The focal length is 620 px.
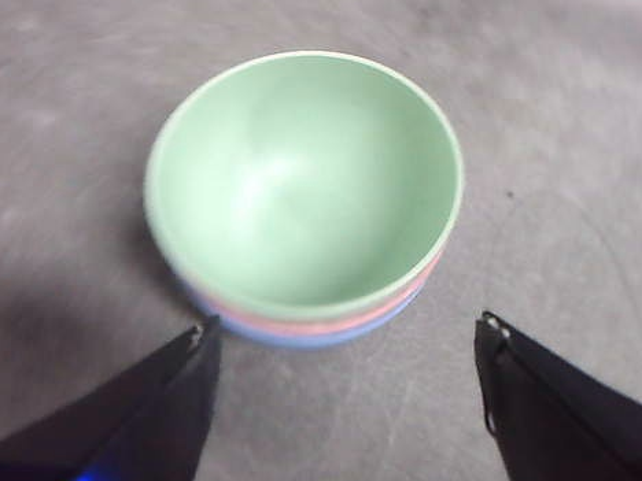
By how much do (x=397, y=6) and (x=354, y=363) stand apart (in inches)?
12.54

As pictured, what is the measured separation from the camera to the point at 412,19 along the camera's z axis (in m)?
0.520

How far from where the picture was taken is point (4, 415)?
0.350 metres

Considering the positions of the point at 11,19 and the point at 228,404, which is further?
the point at 11,19

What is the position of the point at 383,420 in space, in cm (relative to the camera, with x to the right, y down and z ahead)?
(3.6, 10.3, 36.2)

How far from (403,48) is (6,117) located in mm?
301

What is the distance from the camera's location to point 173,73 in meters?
0.471

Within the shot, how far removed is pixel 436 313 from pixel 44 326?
23.5 cm

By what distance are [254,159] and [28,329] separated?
16.3 centimetres

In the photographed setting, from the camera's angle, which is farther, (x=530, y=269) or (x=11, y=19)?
(x=11, y=19)

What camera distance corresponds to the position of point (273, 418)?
359 mm

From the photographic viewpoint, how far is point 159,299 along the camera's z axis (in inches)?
15.23

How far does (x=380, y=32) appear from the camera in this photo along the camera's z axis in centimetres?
51.1

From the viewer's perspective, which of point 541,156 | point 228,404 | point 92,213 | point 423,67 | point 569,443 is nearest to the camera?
point 569,443

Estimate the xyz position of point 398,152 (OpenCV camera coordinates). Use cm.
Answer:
(4.3, -4.9, 34.4)

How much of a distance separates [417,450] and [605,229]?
21.0 cm

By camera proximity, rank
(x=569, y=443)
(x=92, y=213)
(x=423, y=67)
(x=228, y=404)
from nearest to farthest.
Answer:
(x=569, y=443) → (x=228, y=404) → (x=92, y=213) → (x=423, y=67)

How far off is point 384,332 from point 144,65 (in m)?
0.270

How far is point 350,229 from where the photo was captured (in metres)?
0.378

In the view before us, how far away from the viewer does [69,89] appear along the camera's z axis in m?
0.456

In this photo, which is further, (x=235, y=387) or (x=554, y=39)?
(x=554, y=39)

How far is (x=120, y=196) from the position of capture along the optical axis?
1.371ft

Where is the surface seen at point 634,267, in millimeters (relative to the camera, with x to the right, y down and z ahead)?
(215, 19, 422)
